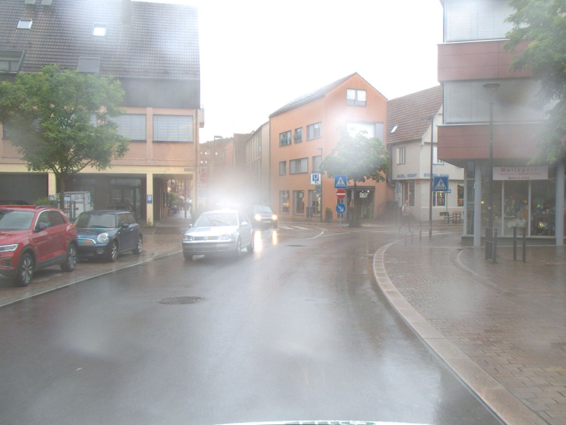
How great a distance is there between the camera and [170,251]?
68.3 ft

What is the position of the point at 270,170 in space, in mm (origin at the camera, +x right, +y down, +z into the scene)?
(-1310, -4350, 62388)

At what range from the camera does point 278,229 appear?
1413 inches

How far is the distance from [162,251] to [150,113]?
15.4 metres

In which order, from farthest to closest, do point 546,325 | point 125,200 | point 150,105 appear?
1. point 125,200
2. point 150,105
3. point 546,325

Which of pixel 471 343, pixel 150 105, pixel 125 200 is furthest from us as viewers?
pixel 125 200

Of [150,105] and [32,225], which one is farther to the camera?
[150,105]

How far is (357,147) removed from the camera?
1508 inches

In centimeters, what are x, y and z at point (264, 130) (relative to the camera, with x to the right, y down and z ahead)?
(-218, -909, 6668)

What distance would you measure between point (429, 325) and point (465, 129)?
15540 millimetres

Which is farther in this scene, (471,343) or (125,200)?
(125,200)

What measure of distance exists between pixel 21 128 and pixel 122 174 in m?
12.9

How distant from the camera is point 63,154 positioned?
767 inches

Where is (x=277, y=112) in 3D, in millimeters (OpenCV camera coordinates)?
(-538, -10166, 60972)

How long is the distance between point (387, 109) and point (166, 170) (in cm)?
3046

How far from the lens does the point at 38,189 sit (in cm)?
3724

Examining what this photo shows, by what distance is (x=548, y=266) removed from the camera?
13.8 m

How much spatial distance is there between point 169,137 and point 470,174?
61.9ft

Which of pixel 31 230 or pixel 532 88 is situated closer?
pixel 31 230

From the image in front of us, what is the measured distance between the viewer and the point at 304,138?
53560mm

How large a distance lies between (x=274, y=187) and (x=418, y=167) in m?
18.4

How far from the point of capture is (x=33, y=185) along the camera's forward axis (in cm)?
3720

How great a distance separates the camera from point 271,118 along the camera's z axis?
204 feet
